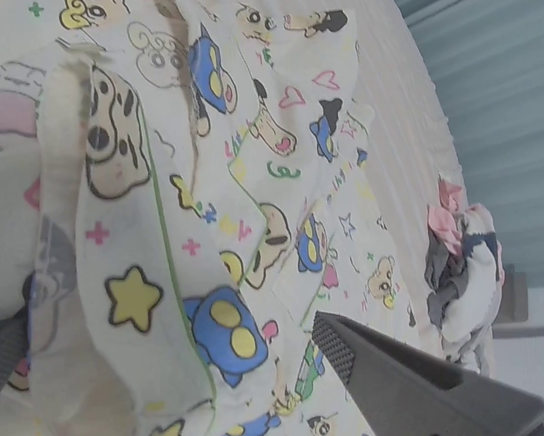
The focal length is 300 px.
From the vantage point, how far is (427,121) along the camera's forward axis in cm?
73.9

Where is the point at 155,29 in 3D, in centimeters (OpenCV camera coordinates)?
(-6.0, -10.5, 13.8)

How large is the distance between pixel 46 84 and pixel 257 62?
16.3 cm

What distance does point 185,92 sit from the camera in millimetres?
148

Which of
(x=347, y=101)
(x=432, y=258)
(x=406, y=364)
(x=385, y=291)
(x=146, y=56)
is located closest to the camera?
(x=406, y=364)

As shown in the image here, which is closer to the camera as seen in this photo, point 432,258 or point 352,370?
point 352,370

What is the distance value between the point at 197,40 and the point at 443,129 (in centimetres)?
102.8

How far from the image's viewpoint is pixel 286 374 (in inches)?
7.45

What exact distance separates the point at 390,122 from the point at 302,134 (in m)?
0.303

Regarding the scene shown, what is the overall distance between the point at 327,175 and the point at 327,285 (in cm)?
8.7

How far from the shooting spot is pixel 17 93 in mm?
82

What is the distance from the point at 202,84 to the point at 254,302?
0.392 feet

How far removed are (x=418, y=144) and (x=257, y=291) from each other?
558 millimetres

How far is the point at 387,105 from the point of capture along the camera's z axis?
47.4cm

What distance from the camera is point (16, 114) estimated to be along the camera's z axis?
8.2 cm

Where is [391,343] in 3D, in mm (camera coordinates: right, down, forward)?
(33, 33, 80)

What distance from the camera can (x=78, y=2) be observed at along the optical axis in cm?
10.3

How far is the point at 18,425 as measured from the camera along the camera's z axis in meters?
0.070

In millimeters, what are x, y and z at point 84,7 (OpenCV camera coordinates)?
(-87, -105, 106)

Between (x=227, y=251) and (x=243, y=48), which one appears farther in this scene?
(x=243, y=48)

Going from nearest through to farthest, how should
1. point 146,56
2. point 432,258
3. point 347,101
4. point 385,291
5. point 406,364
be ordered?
point 406,364 → point 146,56 → point 347,101 → point 385,291 → point 432,258

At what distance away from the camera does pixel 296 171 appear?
20.5cm
